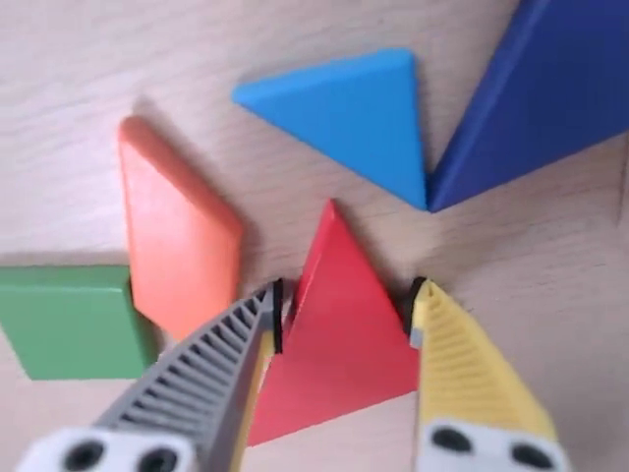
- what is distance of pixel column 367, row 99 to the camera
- Depth: 8.3 centimetres.
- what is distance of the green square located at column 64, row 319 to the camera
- Depth: 11.1 centimetres.
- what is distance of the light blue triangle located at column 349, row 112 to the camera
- Depth: 8.4 centimetres.
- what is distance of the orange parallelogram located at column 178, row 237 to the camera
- Depth: 9.9 centimetres.
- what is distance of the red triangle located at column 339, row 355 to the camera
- Depth: 12.5 centimetres.
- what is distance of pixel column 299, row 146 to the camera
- Depth: 9.4 centimetres.
